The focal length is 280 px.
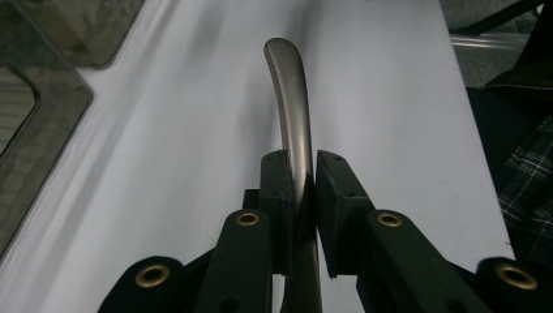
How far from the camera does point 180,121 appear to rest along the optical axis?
0.191 m

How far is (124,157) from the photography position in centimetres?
17.8

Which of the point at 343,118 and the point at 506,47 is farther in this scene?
the point at 506,47

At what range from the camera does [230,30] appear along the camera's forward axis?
0.771ft

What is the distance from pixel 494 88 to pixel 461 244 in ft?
0.904

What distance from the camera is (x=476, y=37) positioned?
1095 millimetres

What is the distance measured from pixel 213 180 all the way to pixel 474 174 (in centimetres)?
15.6

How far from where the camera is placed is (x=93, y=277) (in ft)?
0.473

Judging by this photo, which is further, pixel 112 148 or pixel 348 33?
pixel 348 33

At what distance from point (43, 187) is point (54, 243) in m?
0.036

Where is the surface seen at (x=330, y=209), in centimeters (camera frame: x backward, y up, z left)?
(-7.8, -1.4, -1.5)

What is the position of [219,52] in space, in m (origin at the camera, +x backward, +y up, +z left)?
(-0.222, 0.082, 0.045)

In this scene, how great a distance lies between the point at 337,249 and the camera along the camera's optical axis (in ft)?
0.244

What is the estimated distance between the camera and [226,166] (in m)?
0.174

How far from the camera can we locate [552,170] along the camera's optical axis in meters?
0.251

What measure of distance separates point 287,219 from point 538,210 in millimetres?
275

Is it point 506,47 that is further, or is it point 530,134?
point 506,47

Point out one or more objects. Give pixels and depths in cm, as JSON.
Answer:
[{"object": "curved handle", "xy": [291, 91], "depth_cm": 11.9}]
